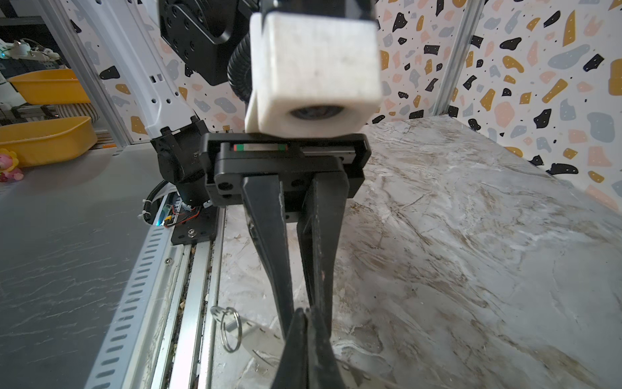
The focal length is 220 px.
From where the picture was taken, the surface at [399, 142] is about 620 millimetres away.
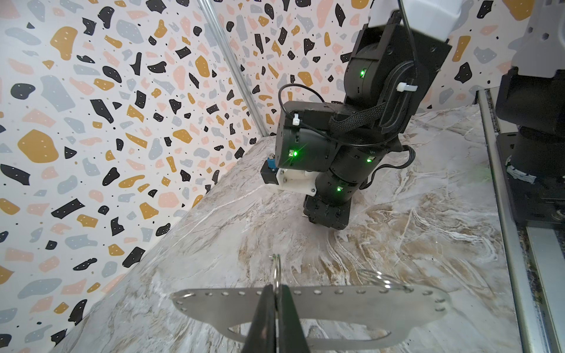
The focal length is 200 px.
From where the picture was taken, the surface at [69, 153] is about 468 millimetres away.
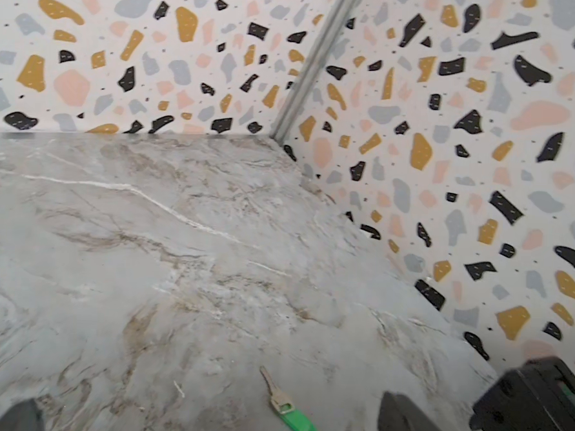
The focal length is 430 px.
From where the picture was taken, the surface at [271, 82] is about 892 millimetres away.
